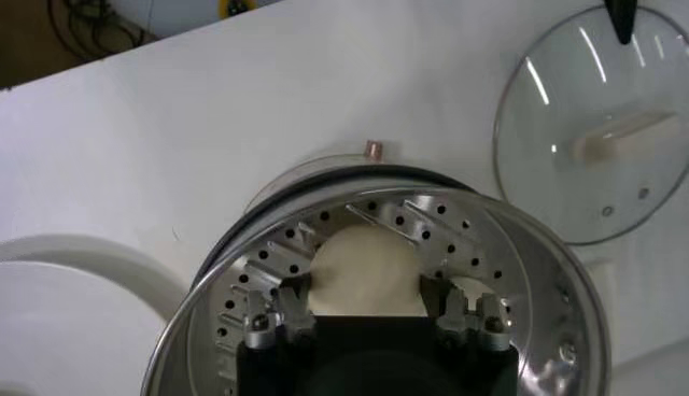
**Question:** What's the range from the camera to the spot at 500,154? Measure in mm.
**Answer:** Estimated at 419 mm.

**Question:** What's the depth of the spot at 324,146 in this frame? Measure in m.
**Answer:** It's roughly 0.386 m from the lens.

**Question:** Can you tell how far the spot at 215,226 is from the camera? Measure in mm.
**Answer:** The camera is 386 mm from the spot at 215,226.

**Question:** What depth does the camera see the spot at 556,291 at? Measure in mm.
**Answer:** That's 257 mm.

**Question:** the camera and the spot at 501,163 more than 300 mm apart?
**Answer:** yes

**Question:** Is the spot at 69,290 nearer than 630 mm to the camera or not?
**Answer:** yes

